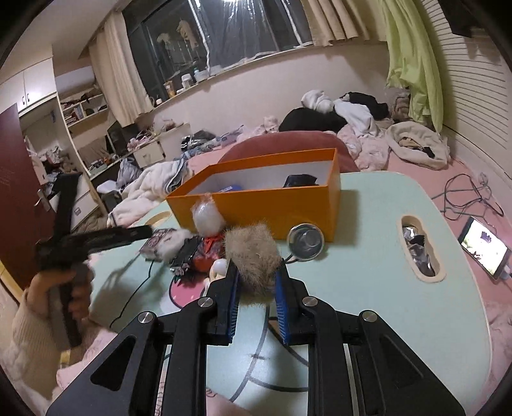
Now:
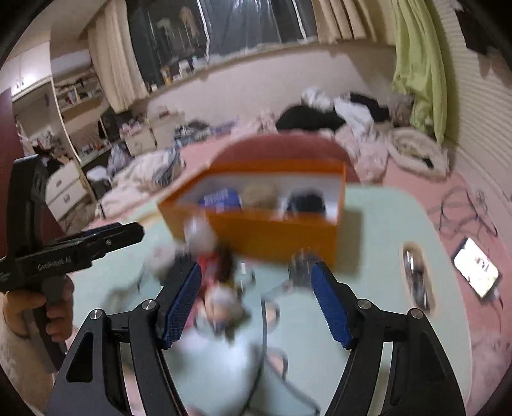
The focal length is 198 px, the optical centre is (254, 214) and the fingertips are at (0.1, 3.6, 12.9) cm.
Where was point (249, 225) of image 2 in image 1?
[250, 203]
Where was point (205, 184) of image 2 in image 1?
[211, 180]
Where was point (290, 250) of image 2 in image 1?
[289, 226]
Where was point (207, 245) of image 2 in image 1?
[214, 228]
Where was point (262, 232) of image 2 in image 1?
[262, 209]
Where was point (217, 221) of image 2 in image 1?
[222, 203]
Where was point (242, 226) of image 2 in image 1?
[244, 205]
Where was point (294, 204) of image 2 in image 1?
[289, 181]
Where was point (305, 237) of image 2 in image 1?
[301, 210]
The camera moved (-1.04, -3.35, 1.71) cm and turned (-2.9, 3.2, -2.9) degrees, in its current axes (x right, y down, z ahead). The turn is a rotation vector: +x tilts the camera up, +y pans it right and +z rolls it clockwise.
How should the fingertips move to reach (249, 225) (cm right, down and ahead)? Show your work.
Match in image 1: (250, 203)
Lens distortion: small
Corrected for the turn = (250, 203) rotated by (2.9, -3.2, 2.9) degrees = (240, 192)
Parallax in y = 192 - 225 = -33 px
Pixels from centre = 192 - 214 = -22 px
Depth = (focal length * move down - pixels from centre * move ahead) / parallax = (198 * (-3.35) - (-22) * 1.71) / (-33) = (-663.3 - (-37.62)) / (-33) = -625.68 / (-33) = 19.0 cm
Right of the camera = (x - centre x) * depth / focal length = (249 - 254) * 19.0 / 198 = -0.5 cm
Down from the camera = (y - centre y) * depth / focal length = (225 - 214) * 19.0 / 198 = 1.1 cm
Offset = (right, down, depth) - fingertips = (-0.5, 1.1, 19.0) - (0.1, 3.6, 12.9) = (-0.6, -2.5, 6.1) cm
Between the fingers? no
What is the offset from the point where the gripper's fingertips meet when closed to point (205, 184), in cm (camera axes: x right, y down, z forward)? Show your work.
Match in image 1: (211, 180)
Lens distortion: small
Corrected for the turn = (211, 180) rotated by (2.9, -3.2, 2.9) degrees = (201, 167)
Parallax in y = 167 - 184 = -17 px
Pixels from centre = 167 - 214 = -47 px
Depth = (focal length * move down - pixels from centre * move ahead) / parallax = (198 * (-3.35) - (-47) * 1.71) / (-17) = (-663.3 - (-80.37)) / (-17) = -582.93 / (-17) = 34.3 cm
Right of the camera: about -8.8 cm
Down from the camera: about -5.5 cm
Offset = (right, down, depth) - fingertips = (-8.8, -5.5, 34.3) - (0.1, 3.6, 12.9) = (-8.9, -9.1, 21.4) cm
Between the fingers? no
